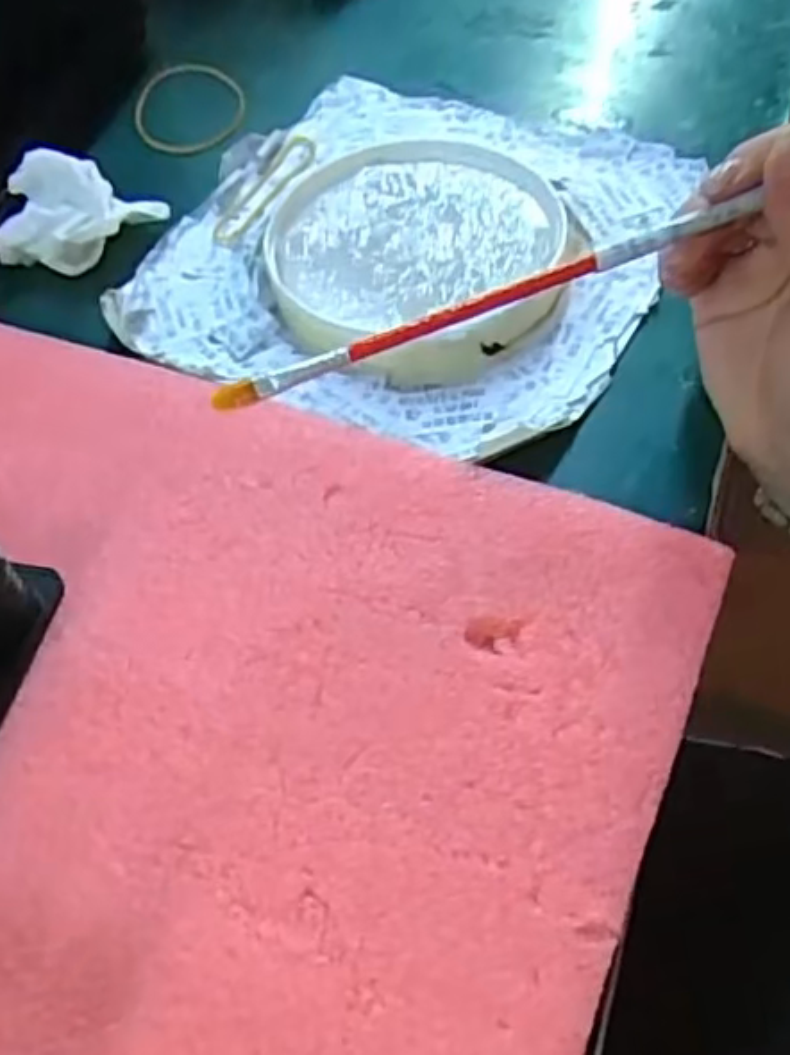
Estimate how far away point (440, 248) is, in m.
0.408
